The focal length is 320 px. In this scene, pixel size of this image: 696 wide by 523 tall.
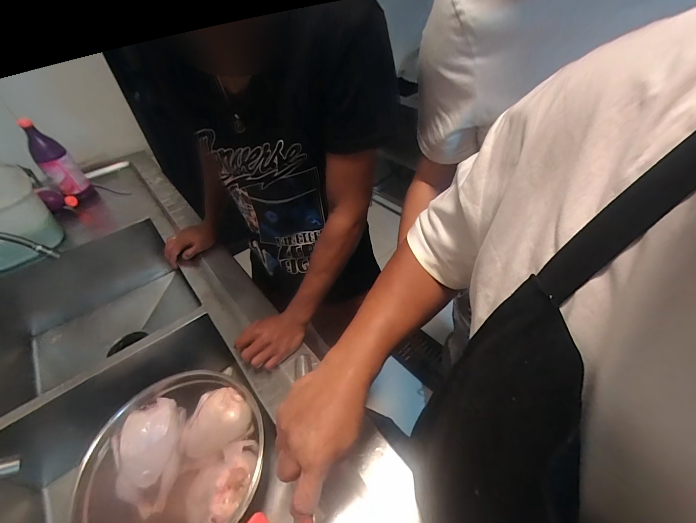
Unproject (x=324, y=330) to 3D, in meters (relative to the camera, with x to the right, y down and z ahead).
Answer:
(-0.055, 0.168, 0.772)

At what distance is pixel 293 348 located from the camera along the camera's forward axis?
1.971ft

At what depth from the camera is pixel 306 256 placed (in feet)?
2.15

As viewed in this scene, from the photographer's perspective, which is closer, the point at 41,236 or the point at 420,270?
the point at 420,270

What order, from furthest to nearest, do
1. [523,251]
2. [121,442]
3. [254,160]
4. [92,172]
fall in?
[92,172] > [121,442] > [254,160] > [523,251]

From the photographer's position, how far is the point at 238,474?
1.805ft

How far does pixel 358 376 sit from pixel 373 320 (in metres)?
0.07

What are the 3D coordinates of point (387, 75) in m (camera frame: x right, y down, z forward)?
(0.061, -0.286, 0.494)

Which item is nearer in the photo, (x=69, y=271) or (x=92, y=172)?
(x=69, y=271)

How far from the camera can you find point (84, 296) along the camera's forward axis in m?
0.94

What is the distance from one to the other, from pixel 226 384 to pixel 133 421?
0.562 ft

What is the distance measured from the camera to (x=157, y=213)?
101.2 centimetres

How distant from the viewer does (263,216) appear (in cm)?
58.8

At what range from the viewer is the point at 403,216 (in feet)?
1.95

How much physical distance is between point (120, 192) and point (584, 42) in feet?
4.19

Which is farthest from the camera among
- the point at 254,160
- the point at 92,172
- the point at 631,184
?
the point at 92,172

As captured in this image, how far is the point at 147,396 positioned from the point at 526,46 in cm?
83.3

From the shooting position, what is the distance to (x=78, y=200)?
1.01 meters

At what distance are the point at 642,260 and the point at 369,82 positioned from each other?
0.42m

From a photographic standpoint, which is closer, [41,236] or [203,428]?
[203,428]

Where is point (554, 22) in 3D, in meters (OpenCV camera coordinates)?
(0.213, -0.246, 0.329)

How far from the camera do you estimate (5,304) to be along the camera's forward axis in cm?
82.4

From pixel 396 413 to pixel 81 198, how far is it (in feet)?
4.46
